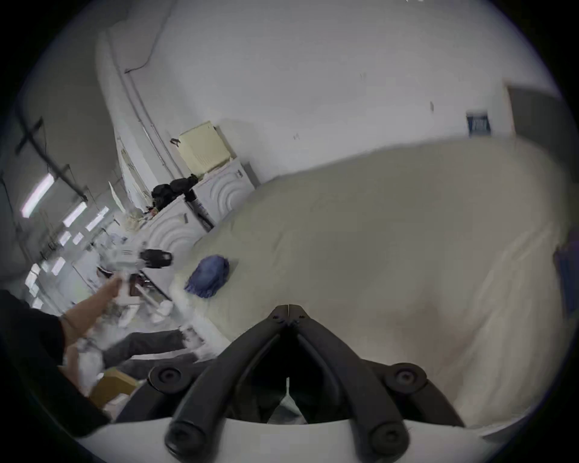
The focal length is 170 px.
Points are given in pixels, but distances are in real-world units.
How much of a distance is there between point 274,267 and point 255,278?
2.46 inches

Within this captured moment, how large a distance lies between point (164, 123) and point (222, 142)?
3.453ft

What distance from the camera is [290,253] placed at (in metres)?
0.482

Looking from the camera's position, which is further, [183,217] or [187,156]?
[187,156]

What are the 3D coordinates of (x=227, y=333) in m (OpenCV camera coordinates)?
(-0.150, 0.245, 0.348)

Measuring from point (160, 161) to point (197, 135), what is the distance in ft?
2.601

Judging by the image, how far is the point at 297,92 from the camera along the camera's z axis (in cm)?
92.3

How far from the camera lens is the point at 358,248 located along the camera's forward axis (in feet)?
1.227

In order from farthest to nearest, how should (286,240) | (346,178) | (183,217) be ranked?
(183,217)
(346,178)
(286,240)

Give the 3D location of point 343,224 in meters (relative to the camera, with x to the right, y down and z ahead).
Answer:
(0.153, -0.020, 0.471)

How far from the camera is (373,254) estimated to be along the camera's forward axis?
0.337 m

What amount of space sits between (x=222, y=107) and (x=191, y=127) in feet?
2.174

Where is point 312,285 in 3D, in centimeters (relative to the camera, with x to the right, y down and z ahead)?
(5.0, 11.5, 35.5)

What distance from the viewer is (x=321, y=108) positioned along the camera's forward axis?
0.938 metres

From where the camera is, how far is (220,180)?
132.9cm

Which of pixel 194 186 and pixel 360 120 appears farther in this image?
pixel 194 186

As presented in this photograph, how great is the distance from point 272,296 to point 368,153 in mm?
1006

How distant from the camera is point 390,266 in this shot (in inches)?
11.53

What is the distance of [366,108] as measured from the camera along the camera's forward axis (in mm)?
804

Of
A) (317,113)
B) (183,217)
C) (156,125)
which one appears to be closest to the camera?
(317,113)

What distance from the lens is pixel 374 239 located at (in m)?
0.371

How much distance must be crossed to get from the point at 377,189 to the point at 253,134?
49.27 inches

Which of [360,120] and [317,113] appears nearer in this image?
[360,120]
